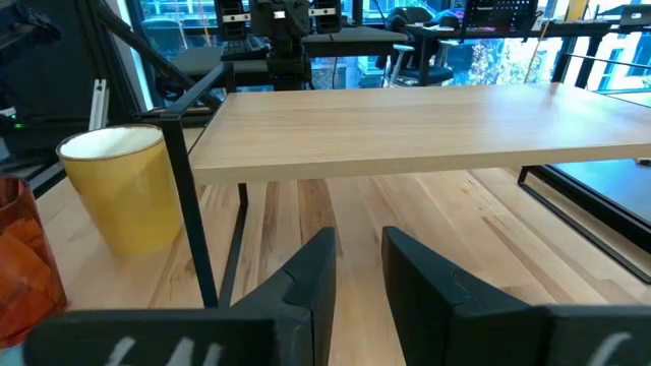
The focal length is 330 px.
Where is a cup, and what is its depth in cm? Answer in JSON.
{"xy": [114, 158], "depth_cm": 28.7}
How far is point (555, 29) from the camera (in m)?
2.54
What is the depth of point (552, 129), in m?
0.26
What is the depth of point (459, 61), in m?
3.30
